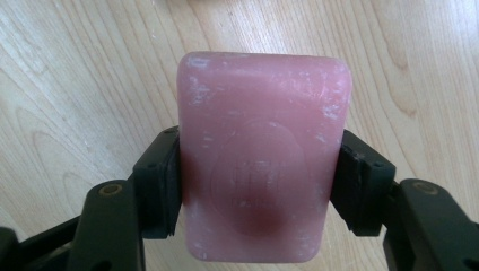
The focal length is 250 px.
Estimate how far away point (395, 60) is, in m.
0.153
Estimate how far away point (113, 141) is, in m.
0.149
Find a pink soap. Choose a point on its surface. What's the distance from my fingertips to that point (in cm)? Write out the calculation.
Where the fingertips would meet: pixel (258, 154), depth ~ 11.2 cm
Pink soap: pixel (263, 103), depth ~ 7.0 cm
Ahead = object depth - fingertip depth = 7.0 - 11.2 = -4.2 cm
Right of the fingertips ~ -0.2 cm
Down from the fingertips ~ -1.8 cm
Straight-line distance = sqrt(ahead**2 + right**2 + down**2) = sqrt((-4.2)**2 + (-0.2)**2 + (-1.8)**2) = 4.6 cm
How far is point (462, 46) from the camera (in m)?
0.155
